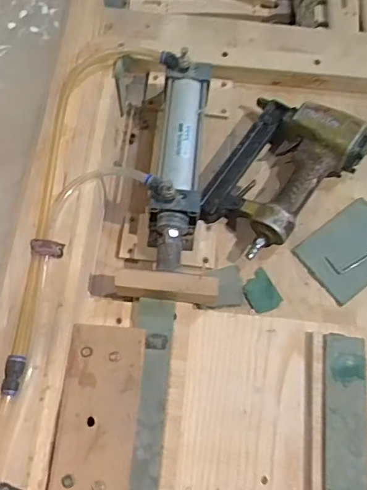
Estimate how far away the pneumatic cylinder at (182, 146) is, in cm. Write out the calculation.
Opposite edges: (185, 49), (167, 271)
Actual span ≈ 28.6 cm
Apparent span = √((185 − 167)² + (271 − 49)²) = 223 px
Focal length ≈ 470 px
Depth = focal length × actual span / apparent span = 470 × 28.6 / 223 = 60.3 cm
